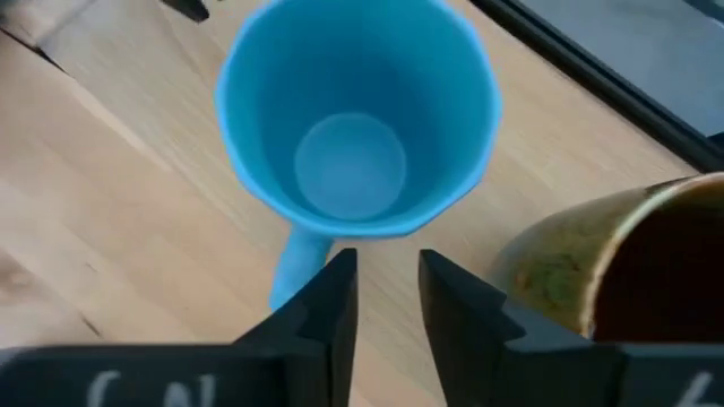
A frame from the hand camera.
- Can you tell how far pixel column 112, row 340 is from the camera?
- 321 mm from the camera.
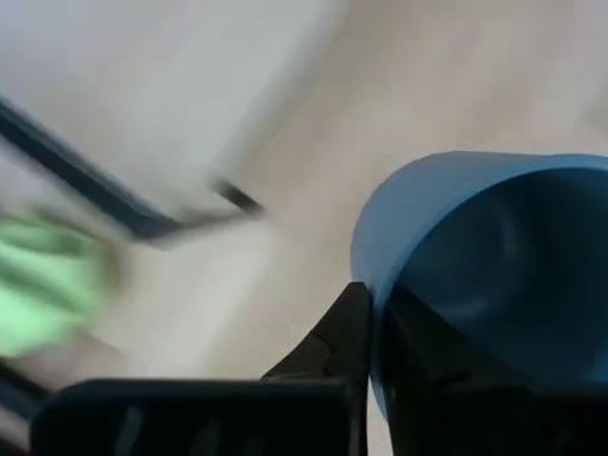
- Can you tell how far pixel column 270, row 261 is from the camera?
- 316 mm from the camera.
